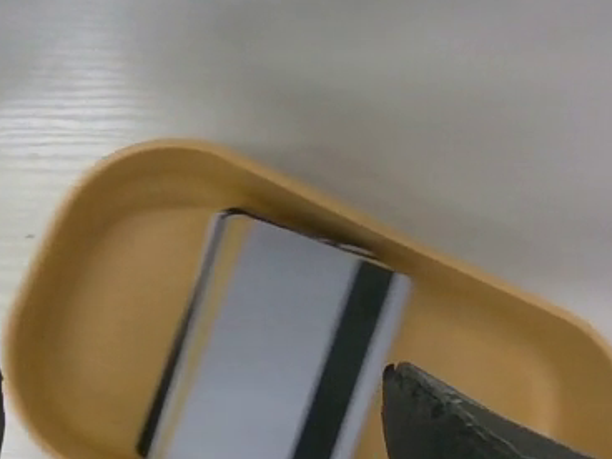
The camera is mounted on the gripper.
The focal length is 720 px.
### 15in: is pixel (340, 172) farther than that from the camera?
no

### what depth is pixel (589, 311) at
Use inches. No need to be exact. Tell me briefly.
The distance between the lens and pixel (589, 311) is 11in.

### How far is pixel (155, 193) from where the picture was taken? Use inches. No need to be exact. Tell me briefly.
Pixel (155, 193) is at a depth of 9in.

### Quick one: pixel (576, 120) or pixel (47, 210), which is farther out from the camera? Tell me briefly.
When pixel (47, 210) and pixel (576, 120) are compared by camera distance, the farther is pixel (576, 120).

### Along the viewing direction, how far away is pixel (223, 202)? Use inches. No need to be exact. Tell me briefly.
From where the picture was taken, pixel (223, 202) is about 9in away.

### Distance of pixel (609, 243) from the lens? Use inches. No need to be exact. Tell me briefly.
The estimated depth of pixel (609, 243) from the camera is 11in.

### Estimate the distance that separates pixel (576, 120) and pixel (340, 172). Use inches. No need to be exact. Tell me briefly.
Measured in 3D, the distance from pixel (576, 120) to pixel (340, 172) is 4in.

